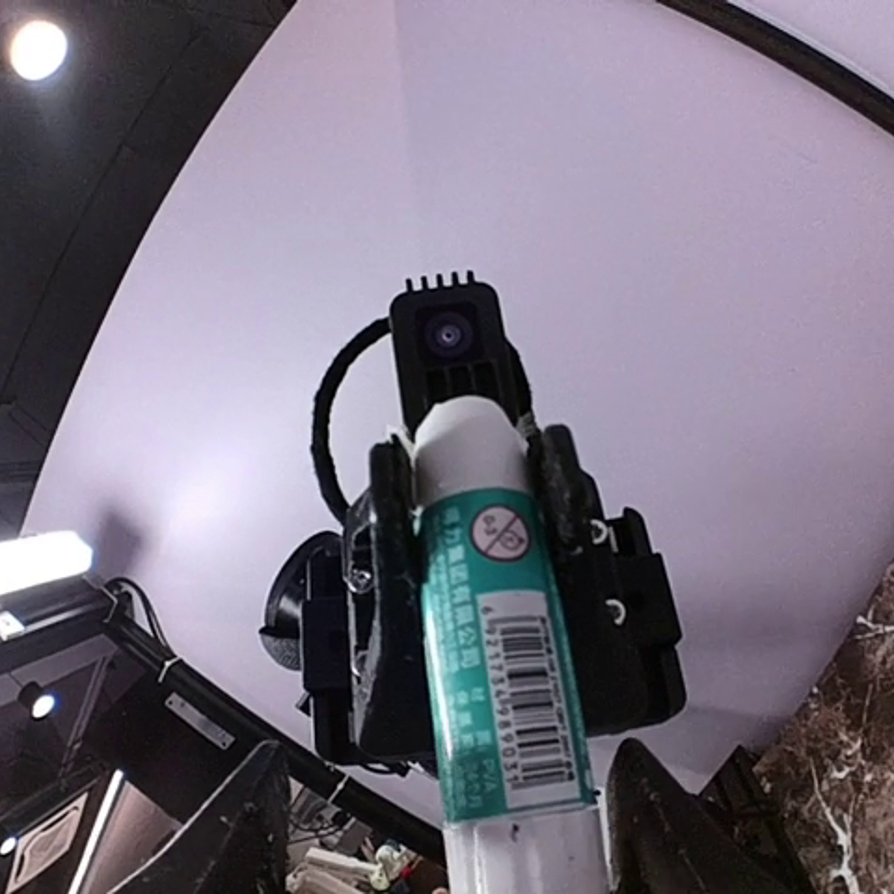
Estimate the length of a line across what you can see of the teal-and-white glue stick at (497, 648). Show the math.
Physical span ≈ 2.2 cm
Opposite edges: (427, 658), (567, 640)
Span in pixels = √((567 - 427)² + (658 - 640)²) = 141 px
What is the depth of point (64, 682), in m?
3.819
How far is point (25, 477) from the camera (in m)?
2.942
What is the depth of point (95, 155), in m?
2.422
